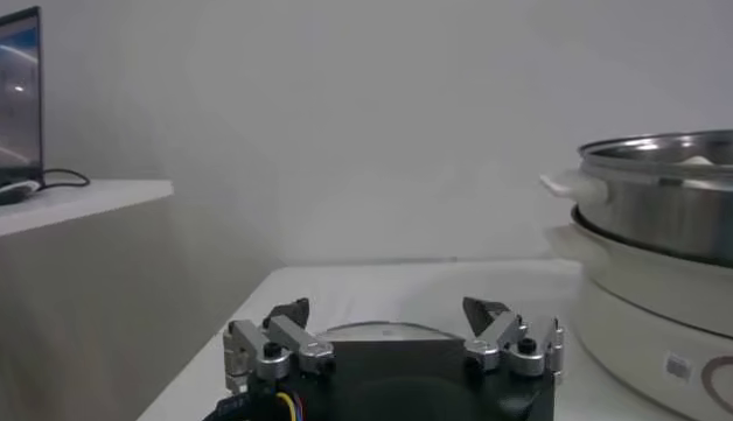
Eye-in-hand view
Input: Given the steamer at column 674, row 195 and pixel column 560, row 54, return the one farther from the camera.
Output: pixel column 560, row 54
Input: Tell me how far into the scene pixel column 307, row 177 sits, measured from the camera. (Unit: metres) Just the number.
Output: 0.722
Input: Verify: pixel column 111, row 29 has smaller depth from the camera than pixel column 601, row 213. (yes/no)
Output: No
